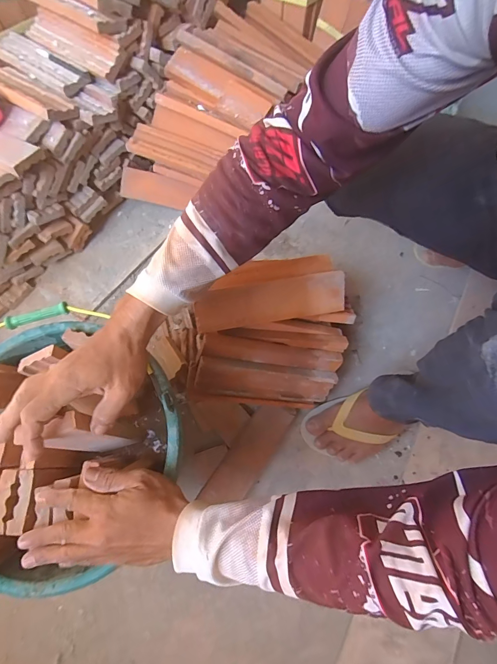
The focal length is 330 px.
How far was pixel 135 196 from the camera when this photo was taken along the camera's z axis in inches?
28.68

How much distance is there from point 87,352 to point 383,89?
33.6 centimetres

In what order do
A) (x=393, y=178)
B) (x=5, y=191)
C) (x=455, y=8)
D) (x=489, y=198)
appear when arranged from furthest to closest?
(x=5, y=191), (x=393, y=178), (x=489, y=198), (x=455, y=8)

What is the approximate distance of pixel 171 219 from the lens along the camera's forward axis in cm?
74.7

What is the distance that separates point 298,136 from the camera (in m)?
0.30

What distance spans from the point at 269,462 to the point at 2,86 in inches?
31.61

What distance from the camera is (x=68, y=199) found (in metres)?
0.66

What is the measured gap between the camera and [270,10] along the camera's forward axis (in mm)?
757

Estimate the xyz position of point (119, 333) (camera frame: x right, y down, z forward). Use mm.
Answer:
(-130, 1, 331)

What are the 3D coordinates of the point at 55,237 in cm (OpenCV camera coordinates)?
(-38.4, -18.8, 65.8)

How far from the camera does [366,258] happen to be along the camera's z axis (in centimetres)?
71.1

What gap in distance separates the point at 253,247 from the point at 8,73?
65.9cm

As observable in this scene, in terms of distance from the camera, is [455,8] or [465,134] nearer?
[455,8]

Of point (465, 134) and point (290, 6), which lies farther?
point (290, 6)

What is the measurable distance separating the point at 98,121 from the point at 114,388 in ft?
1.80

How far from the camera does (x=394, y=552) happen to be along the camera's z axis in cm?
26.5

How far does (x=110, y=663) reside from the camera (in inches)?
19.62

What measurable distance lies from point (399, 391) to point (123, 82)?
0.73m

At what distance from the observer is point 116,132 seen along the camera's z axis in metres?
0.67

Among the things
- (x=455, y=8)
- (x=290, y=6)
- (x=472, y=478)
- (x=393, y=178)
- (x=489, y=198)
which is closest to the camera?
(x=455, y=8)

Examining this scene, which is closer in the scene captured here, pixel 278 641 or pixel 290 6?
pixel 278 641

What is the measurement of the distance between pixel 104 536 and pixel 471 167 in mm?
631

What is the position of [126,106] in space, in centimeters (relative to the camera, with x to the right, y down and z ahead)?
(-24.5, -45.2, 66.3)
